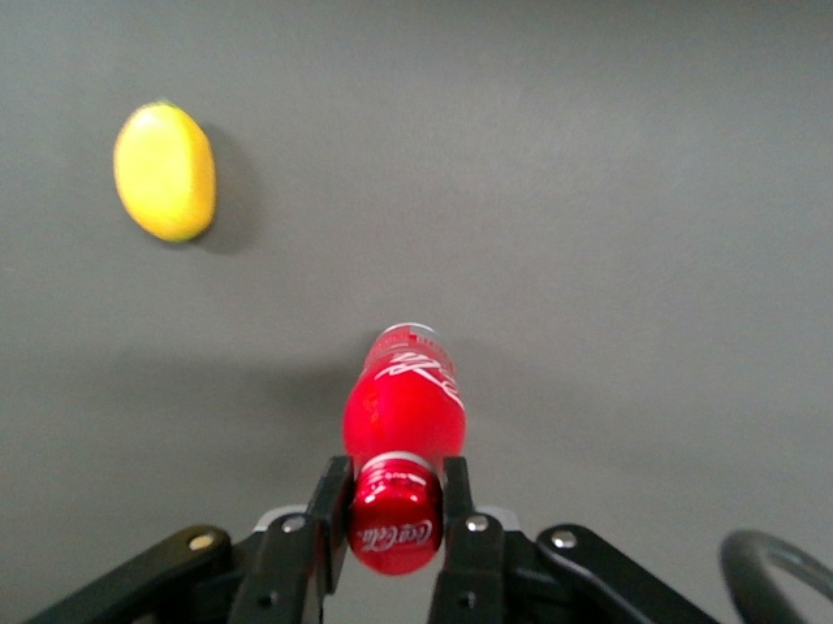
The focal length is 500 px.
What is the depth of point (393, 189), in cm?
34.2
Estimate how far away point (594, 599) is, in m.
0.086
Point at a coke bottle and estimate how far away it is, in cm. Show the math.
Location: (404, 412)
Opposite edges: (345, 449), (461, 449)
Size in pixels = 461 - 345 = 116 px
Real size ≈ 4.0 cm
Distance from the camera = focal length * real size / size in pixels = 500 * 4.0 / 116 = 17.2 cm
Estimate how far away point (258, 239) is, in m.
0.341
